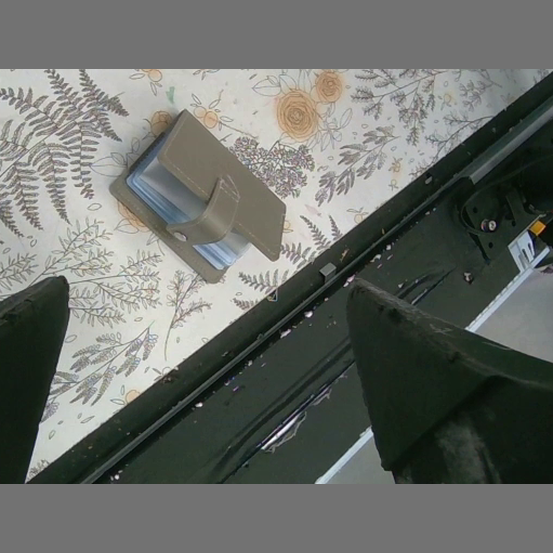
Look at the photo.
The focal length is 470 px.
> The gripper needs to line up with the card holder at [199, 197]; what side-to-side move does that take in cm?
left by 0.6 cm
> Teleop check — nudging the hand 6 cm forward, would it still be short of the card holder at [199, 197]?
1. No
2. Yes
2
